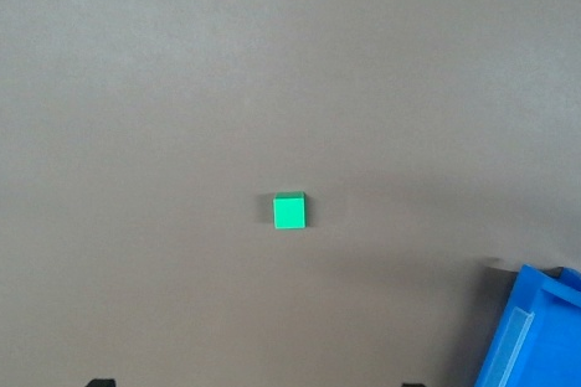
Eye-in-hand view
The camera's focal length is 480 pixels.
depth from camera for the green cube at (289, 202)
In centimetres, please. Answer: 56.3cm
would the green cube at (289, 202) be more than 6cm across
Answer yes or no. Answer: no
